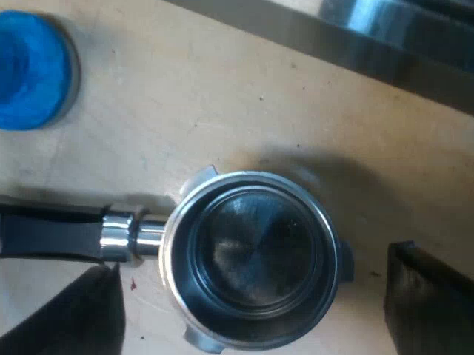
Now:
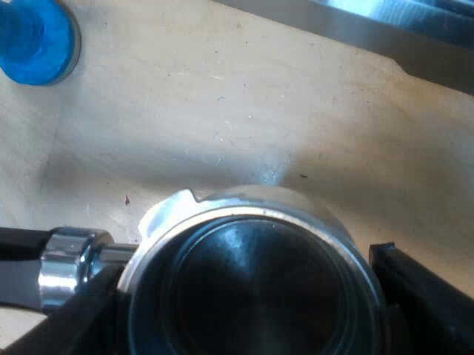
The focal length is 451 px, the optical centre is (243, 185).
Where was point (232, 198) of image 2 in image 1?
moved
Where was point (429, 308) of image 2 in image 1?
on the gripper
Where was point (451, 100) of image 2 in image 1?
out of view
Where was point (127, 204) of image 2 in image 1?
[134, 287]
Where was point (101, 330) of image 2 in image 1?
on the gripper
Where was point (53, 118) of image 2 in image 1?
[42, 171]
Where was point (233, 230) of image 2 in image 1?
moved
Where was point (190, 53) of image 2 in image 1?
[225, 98]
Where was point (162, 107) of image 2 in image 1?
[185, 166]
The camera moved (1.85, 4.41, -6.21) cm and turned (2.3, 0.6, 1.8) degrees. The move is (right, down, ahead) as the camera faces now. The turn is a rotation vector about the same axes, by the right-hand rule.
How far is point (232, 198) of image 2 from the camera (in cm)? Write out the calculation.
Match in image 1: it moved, so can't triangulate
Depth: about 9.8 cm
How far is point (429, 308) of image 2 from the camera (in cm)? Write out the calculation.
Match in image 1: it moves with the camera, so can't triangulate
Depth: about 8.3 cm
